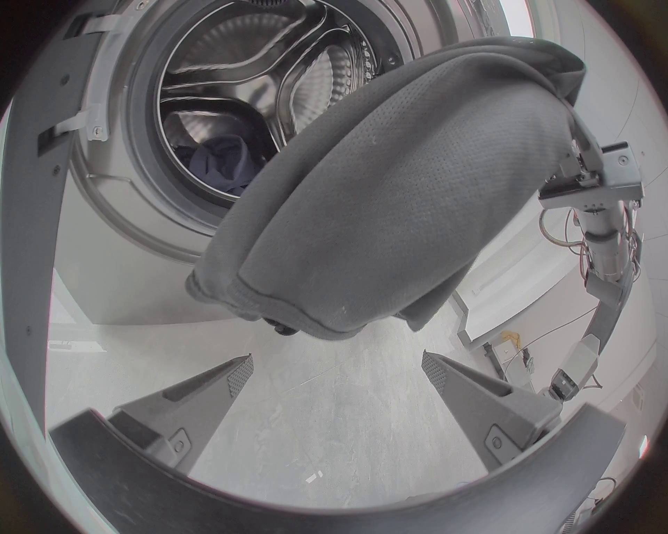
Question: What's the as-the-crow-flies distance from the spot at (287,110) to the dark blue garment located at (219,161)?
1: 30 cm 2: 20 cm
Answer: 2

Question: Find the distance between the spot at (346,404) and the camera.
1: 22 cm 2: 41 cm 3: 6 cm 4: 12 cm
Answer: 2

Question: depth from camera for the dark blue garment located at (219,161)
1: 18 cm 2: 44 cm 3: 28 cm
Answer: 3

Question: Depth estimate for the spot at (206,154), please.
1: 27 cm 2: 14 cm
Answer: 1

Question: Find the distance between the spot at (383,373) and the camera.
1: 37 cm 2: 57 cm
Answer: 2

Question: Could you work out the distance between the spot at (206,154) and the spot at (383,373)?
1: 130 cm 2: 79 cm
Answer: 2

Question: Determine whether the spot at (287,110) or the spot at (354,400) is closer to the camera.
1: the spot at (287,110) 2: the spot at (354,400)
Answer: 1

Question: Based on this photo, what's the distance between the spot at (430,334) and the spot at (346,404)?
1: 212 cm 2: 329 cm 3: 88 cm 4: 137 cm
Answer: 3

